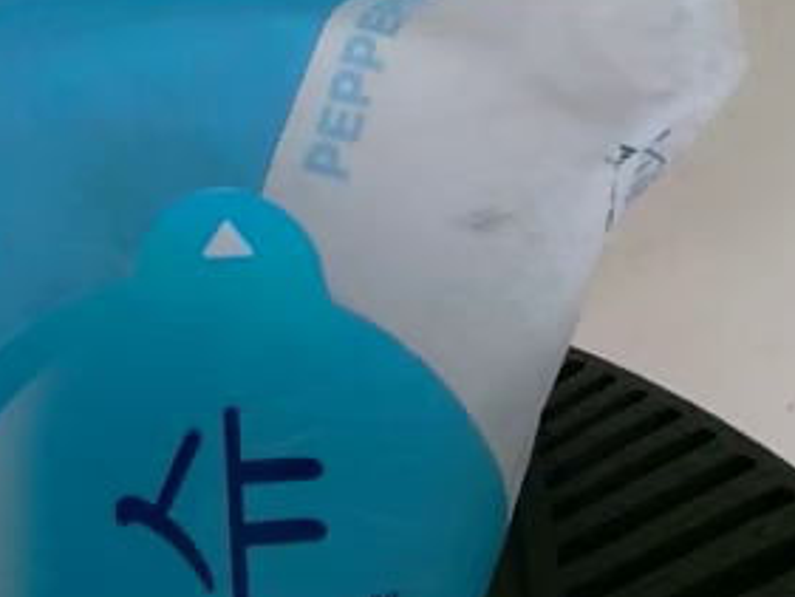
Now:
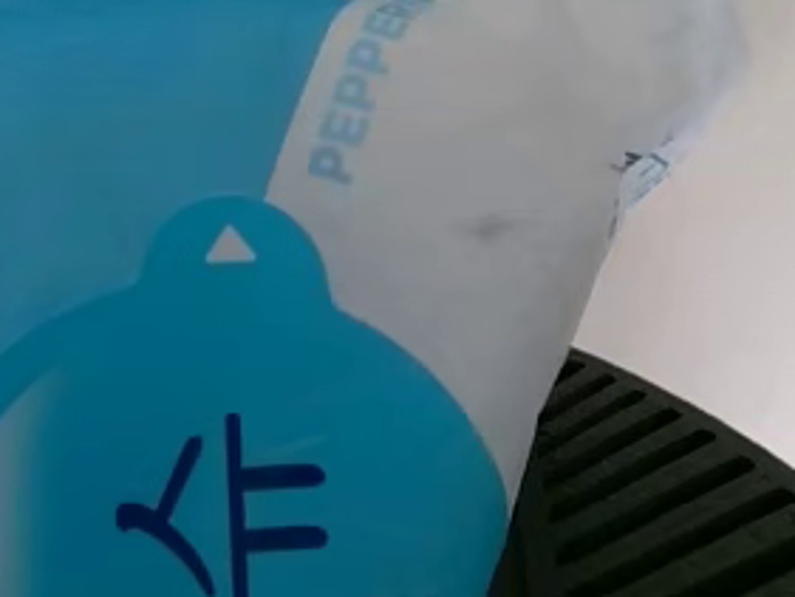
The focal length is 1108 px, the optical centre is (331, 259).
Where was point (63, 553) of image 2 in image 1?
moved
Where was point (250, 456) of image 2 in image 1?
moved
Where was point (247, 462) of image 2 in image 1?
moved
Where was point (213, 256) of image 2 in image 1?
moved
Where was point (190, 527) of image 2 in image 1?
moved
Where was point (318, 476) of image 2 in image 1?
moved
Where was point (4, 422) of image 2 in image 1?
moved
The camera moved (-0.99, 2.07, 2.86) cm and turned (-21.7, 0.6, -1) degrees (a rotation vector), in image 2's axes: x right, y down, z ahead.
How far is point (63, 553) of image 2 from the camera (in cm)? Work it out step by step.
In image 1: it moved, so can't triangulate
Estimated depth ~ 7.5 cm
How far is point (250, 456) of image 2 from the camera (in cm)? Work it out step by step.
In image 1: it moved, so can't triangulate
Estimated depth ~ 7.6 cm
